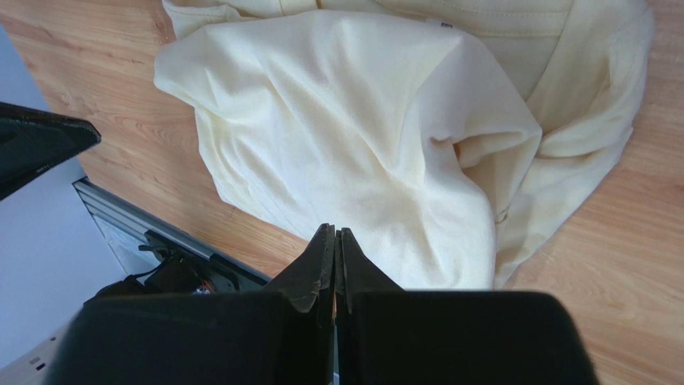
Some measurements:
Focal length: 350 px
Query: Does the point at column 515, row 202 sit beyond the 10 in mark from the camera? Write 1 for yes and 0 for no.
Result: 0
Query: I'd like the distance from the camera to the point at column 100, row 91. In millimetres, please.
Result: The estimated depth of the point at column 100, row 91 from the camera is 405 mm.
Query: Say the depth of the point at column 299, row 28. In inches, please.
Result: The point at column 299, row 28 lies at roughly 7.6 in from the camera.
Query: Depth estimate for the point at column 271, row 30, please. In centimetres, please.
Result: The range from the camera to the point at column 271, row 30 is 20.0 cm.
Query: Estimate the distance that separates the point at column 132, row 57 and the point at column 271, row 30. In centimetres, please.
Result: distance from the point at column 132, row 57 to the point at column 271, row 30 is roughly 21.5 cm
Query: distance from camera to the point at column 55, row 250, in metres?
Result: From where the picture was taken, the point at column 55, row 250 is about 0.667 m away.
